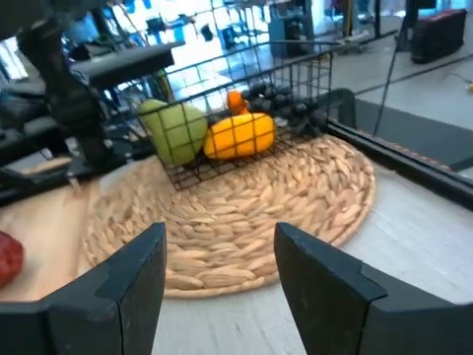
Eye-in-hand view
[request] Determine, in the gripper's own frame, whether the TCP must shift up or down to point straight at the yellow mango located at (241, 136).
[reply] The gripper should go down.
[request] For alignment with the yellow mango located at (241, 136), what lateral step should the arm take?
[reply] Looks like 5.2 cm right.
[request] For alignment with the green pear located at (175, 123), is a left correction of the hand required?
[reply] Yes
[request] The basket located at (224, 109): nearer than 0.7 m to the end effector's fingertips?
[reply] Yes
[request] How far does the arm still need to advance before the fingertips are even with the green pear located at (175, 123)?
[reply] Around 29.3 cm to go.
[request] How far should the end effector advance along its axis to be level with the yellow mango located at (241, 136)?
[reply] Estimated 32.9 cm.
